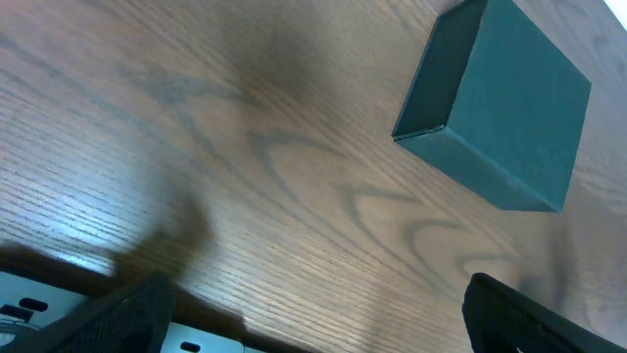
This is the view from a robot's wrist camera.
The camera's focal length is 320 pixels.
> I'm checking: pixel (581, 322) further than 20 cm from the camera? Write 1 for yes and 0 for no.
1
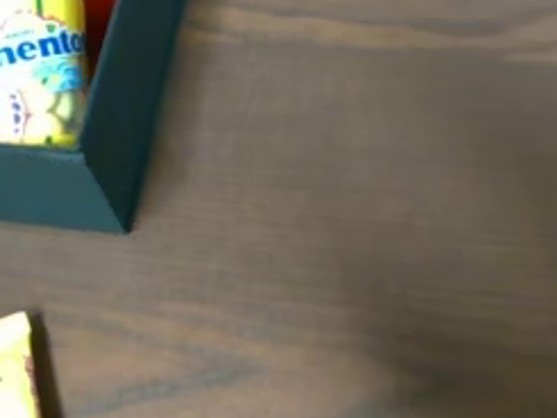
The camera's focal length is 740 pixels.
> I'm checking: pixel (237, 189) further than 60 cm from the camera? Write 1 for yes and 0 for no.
0
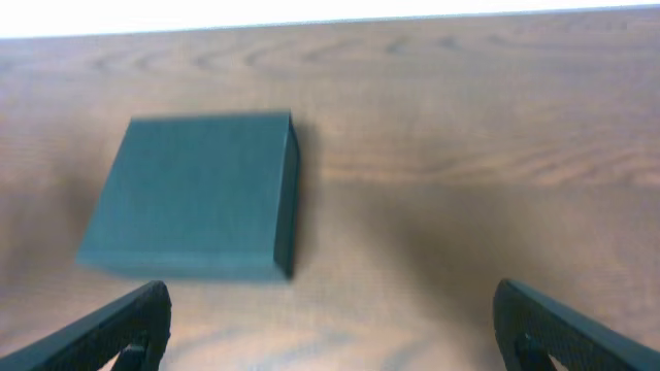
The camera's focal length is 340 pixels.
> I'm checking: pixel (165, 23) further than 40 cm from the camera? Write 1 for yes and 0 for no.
1
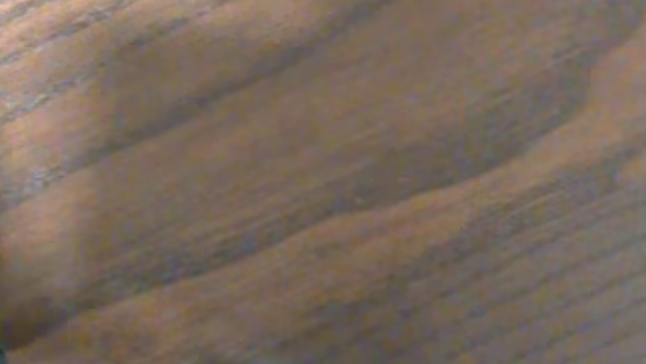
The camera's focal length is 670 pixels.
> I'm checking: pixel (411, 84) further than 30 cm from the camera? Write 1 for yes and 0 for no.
0
